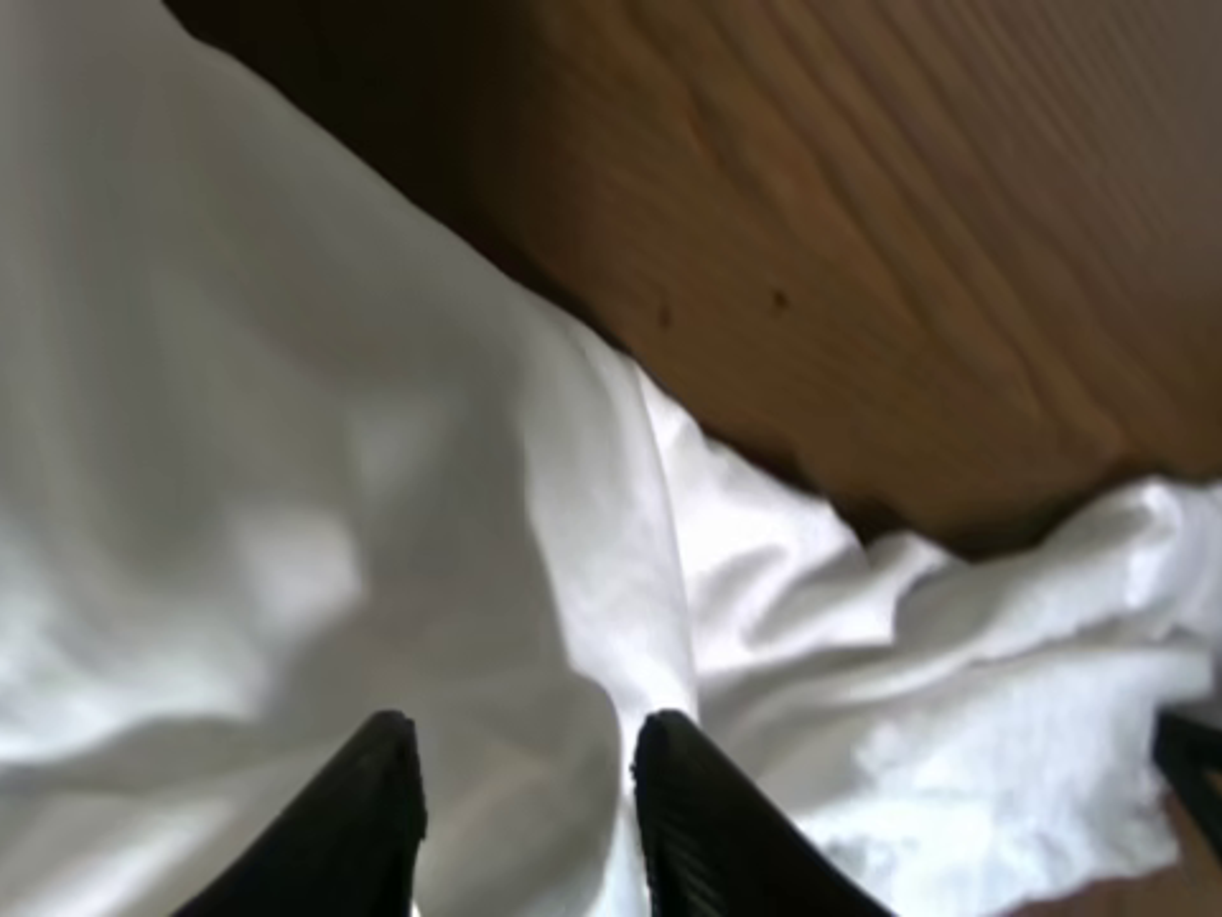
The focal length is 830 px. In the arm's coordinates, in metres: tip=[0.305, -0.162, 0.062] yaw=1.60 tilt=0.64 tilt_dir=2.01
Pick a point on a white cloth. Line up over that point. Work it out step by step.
White cloth: pixel (194, 482)
Spot straight below the gripper: (321, 584)
Offset right in the image: about -0.019 m
Offset up in the image: about 0.020 m
Image right, in the arm's axes = (cos(yaw), sin(yaw)) = (cos(1.60), sin(1.60)) = (-0.029, 1.000)
Image up, in the arm's axes = (-sin(yaw), cos(yaw)) = (-1.000, -0.029)
Move = offset right * image right + offset up * image up = -0.019 * (-0.029, 1.000) + 0.020 * (-1.000, -0.029) = (-0.019, -0.020) m
New position = tip + move = (0.305, -0.162) + (-0.019, -0.020) = (0.286, -0.182) m
Length of the move = sqrt((-0.019)^2 + (-0.020)^2) = 0.028 m
Lined up to begin with (within 0.02 m)? 0.028 >= 0.02, so no
